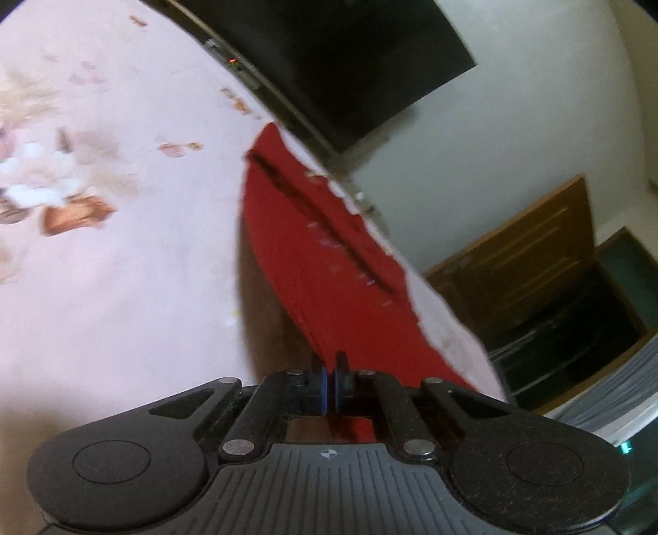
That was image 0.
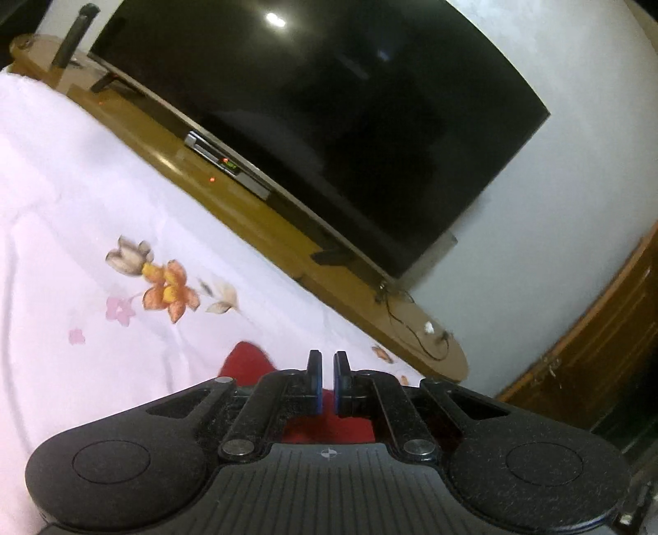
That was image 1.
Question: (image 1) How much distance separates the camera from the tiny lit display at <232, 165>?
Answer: I'd say 69.8 centimeters.

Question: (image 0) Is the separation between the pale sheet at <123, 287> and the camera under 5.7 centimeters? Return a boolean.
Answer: false

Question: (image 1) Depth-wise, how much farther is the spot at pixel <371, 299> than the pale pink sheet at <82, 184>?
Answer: Roughly 61.1 centimeters farther from the camera.

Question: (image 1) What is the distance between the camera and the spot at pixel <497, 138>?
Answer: Roughly 64.6 centimeters.

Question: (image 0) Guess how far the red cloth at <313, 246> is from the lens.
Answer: The red cloth at <313, 246> sits about 36.0 centimeters away.

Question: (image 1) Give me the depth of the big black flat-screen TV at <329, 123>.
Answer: Somewhere near 65.1 centimeters.

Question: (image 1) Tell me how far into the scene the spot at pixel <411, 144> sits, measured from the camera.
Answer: Roughly 66.9 centimeters.

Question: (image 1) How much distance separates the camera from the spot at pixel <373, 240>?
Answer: That's 78.0 centimeters.

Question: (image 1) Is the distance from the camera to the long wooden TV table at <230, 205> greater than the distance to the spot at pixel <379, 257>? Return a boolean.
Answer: false

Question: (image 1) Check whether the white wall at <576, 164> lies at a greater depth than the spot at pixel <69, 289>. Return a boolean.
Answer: true

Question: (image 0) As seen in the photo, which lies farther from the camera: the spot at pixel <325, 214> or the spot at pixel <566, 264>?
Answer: My answer is the spot at pixel <566, 264>.

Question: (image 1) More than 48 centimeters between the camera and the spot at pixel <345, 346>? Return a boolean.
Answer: false

